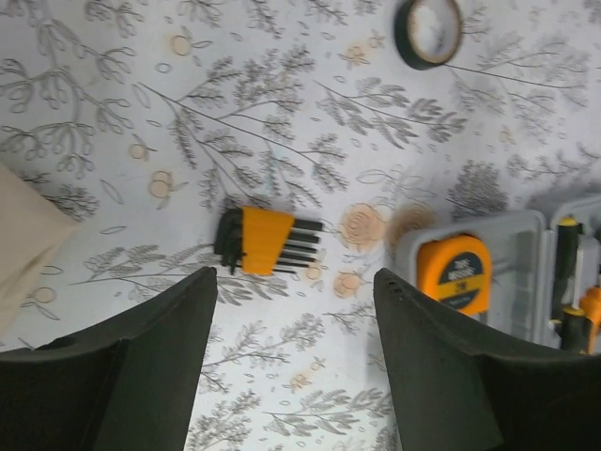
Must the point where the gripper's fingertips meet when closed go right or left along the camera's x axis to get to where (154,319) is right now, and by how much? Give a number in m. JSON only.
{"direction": "left", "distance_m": 0.033}

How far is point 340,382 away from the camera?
24.9 centimetres

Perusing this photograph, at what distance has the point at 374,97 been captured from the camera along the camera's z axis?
0.217 meters

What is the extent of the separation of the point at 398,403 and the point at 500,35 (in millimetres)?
250

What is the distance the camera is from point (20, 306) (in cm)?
16.8

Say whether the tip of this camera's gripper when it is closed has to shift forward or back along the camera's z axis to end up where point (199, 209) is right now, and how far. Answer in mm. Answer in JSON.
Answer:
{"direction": "forward", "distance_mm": 42}

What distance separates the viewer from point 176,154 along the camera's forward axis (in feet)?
0.596

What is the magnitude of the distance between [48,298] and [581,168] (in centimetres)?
38.8

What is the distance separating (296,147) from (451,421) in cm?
16.0

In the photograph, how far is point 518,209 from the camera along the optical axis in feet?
0.931

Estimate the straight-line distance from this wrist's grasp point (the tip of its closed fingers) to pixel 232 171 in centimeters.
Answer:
7.5

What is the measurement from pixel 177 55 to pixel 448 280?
20.1cm

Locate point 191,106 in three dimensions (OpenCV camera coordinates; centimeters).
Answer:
(-5.5, -6.1, 18.0)

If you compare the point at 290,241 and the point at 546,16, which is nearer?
the point at 290,241

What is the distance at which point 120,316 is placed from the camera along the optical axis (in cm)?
9.4

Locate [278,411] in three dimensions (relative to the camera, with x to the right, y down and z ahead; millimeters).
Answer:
(-16, 117, 234)

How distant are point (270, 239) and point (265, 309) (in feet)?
0.149

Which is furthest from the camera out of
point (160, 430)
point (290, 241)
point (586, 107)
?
point (586, 107)

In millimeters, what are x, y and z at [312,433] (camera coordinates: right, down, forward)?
(7, 139, 248)

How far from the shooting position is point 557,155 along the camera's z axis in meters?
0.288

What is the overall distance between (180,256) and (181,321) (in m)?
0.093

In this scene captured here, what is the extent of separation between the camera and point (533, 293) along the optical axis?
0.290 metres

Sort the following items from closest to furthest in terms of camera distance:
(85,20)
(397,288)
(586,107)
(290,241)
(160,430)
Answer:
(160,430)
(397,288)
(85,20)
(290,241)
(586,107)

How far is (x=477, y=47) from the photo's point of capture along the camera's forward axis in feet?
0.783

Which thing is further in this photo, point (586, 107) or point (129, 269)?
point (586, 107)

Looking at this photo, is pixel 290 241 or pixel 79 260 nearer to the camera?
pixel 79 260

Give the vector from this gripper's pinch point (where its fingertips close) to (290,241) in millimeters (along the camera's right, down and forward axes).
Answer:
(-3, -12, 64)
